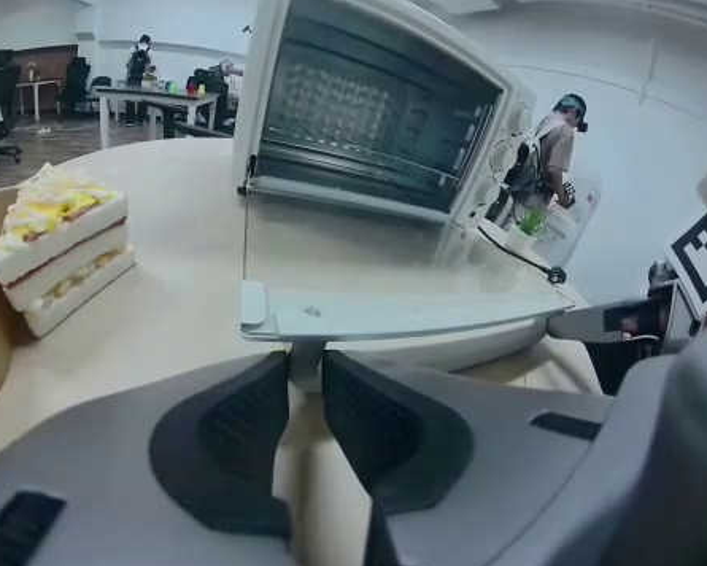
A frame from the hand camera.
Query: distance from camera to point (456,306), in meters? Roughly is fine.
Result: About 0.14 m.
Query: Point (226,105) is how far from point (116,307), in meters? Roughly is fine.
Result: About 3.96 m.
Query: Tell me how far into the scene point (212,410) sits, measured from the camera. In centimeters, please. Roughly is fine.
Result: About 6 cm.
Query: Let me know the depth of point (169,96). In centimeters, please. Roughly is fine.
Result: About 97 cm.
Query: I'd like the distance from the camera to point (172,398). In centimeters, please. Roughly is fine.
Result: About 6 cm.
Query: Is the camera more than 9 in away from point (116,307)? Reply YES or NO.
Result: NO.
